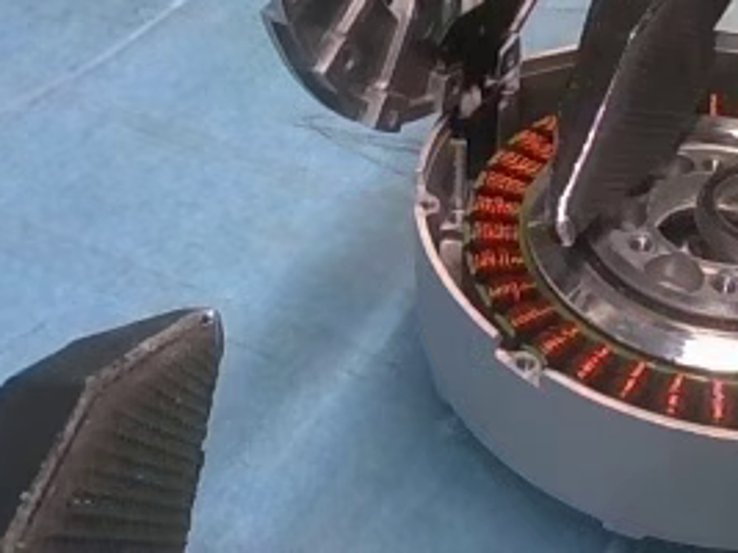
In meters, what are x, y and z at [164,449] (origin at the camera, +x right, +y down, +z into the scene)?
(-0.017, 0.014, 0.093)

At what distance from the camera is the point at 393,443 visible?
173 mm

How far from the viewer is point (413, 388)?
0.592 feet

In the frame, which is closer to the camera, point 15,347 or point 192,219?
point 15,347

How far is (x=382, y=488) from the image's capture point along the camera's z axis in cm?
16.8

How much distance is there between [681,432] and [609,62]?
0.198ft

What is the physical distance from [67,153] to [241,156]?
3.6cm

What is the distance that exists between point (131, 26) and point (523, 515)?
163 mm

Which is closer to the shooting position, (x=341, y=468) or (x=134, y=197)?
(x=341, y=468)

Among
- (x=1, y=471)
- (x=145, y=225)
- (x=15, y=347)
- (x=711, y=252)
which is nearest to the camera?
(x=1, y=471)

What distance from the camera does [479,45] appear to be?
0.167 metres

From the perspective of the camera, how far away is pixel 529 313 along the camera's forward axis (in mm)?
150

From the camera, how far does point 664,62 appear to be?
16.5cm

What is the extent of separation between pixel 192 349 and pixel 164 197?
127 mm

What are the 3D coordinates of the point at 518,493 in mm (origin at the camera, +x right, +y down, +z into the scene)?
(23, 33, 165)

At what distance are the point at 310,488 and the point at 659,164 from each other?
0.241 feet

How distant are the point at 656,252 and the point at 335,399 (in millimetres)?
58

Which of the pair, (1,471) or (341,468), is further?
(341,468)

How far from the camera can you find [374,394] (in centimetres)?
18.1

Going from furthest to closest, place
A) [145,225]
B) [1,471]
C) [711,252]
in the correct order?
[145,225], [711,252], [1,471]

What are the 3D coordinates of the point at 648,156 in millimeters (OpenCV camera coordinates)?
(43, -19, 166)

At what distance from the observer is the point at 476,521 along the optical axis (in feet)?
0.533

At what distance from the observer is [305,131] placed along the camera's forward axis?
234mm
